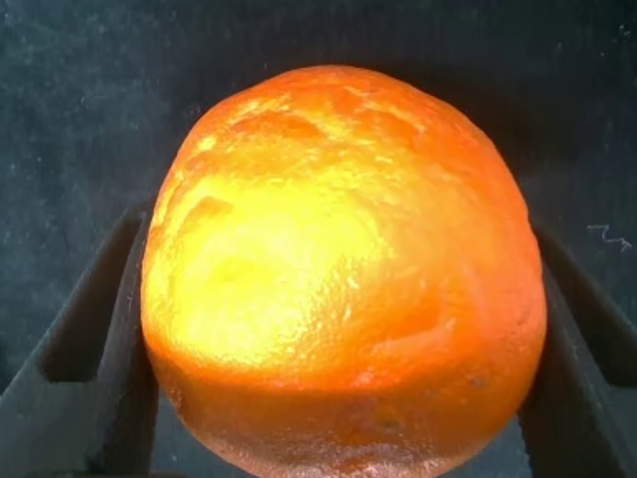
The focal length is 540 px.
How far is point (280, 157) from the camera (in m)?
0.08
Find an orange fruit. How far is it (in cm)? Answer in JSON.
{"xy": [344, 293], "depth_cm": 7.4}
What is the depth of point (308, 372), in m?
0.08
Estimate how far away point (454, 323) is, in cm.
7.7
